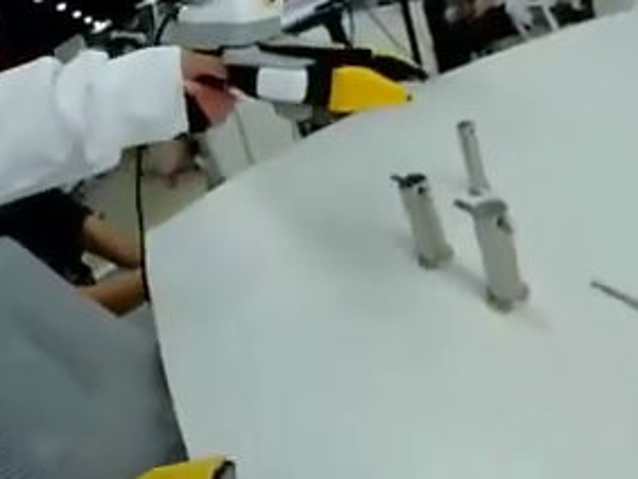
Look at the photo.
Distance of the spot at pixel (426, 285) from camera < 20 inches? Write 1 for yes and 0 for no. 1
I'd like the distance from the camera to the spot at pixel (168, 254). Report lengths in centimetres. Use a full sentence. The spot at pixel (168, 254) lies at roughly 54.6 centimetres from the camera.
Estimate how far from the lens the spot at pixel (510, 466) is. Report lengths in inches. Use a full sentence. The spot at pixel (510, 466) has a depth from the camera of 7.2 inches.
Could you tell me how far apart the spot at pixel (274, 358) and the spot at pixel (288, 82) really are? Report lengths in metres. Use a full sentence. The direct distance between the spot at pixel (274, 358) and the spot at pixel (288, 82) works out to 0.182 metres.
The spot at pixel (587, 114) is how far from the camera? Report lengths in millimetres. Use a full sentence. From the viewpoint of this photo, the spot at pixel (587, 114) is 445 millimetres away.
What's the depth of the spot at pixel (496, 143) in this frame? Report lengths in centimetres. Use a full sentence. Looking through the camera, the spot at pixel (496, 143) is about 45.7 centimetres away.
